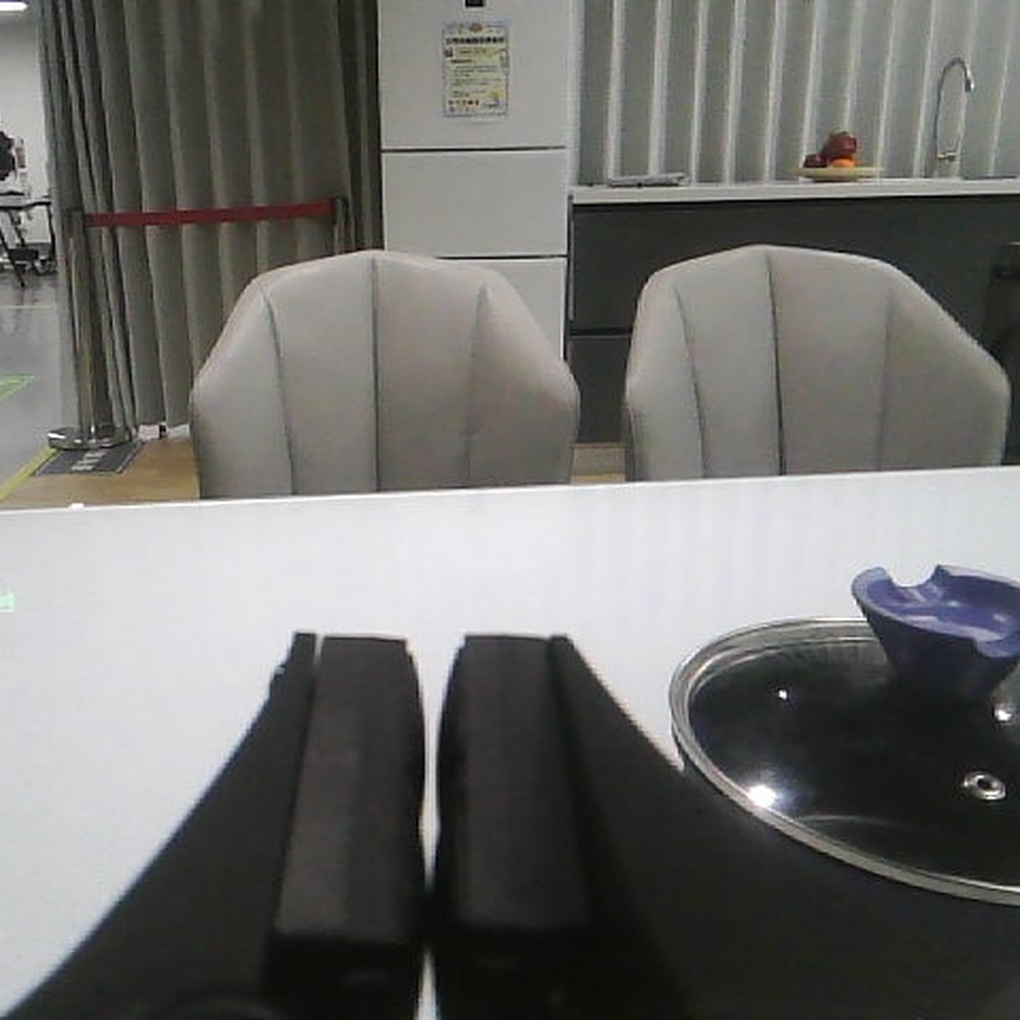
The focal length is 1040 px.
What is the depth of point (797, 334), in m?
1.32
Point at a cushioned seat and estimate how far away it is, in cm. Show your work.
Location: (776, 360)
Edges: (629, 365), (987, 352)
Apparent size = sqrt((987 - 629)^2 + (365 - 352)^2) = 358 px
True size ≈ 42.3 cm
Distance = focal length * true size / apparent size = 1040 * 42.3 / 358 = 122.9 cm
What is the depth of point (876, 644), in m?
0.40
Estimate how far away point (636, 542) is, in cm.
78.9
